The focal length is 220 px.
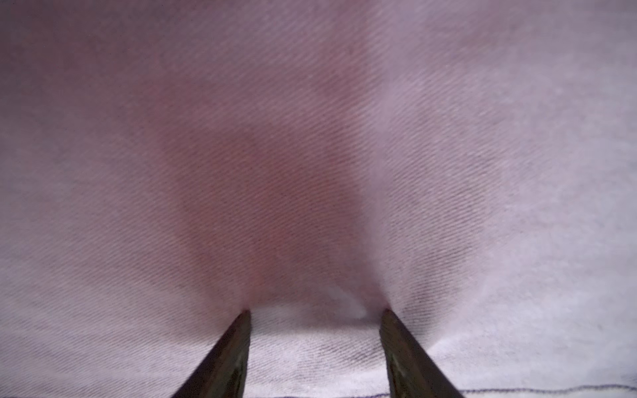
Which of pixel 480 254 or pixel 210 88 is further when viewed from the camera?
pixel 480 254

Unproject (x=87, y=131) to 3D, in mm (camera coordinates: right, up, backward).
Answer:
(-67, 18, -65)

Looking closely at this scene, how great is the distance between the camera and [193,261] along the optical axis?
0.082 m

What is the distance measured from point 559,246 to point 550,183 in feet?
0.086

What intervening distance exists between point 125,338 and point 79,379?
0.039 metres

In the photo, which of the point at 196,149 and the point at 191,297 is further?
the point at 191,297

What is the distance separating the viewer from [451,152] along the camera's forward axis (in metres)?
0.067

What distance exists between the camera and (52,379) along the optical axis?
0.103 m

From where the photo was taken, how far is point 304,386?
0.111 metres

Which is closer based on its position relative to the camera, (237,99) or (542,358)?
(237,99)

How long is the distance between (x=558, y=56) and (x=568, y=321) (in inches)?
3.86

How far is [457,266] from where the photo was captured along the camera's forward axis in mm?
84

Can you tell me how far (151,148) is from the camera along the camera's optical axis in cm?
6.7

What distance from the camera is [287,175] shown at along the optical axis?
0.229ft

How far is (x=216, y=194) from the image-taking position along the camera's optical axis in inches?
2.86

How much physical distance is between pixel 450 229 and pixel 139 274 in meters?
0.114

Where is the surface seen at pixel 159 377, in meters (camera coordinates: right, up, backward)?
(-0.074, -0.080, -0.105)
